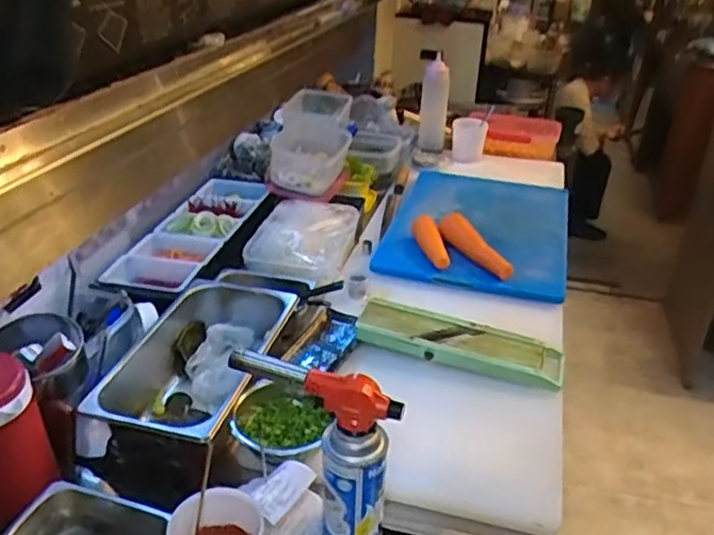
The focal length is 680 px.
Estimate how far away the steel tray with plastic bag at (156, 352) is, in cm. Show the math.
Edge pixels: (80, 412), (295, 296)
Actual size ≈ 33.6 cm
Apparent size = √((295 - 80)² + (412 - 296)²) = 244 px
Distance = focal length × actual size / apparent size = 680 × 33.6 / 244 = 93.6 cm
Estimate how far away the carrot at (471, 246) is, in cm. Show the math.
Edge pixels: (444, 215), (506, 280)
Actual size ≈ 16.5 cm
Apparent size = √((506 - 444)² + (280 - 215)²) = 90 px
Distance = focal length × actual size / apparent size = 680 × 16.5 / 90 = 124.7 cm
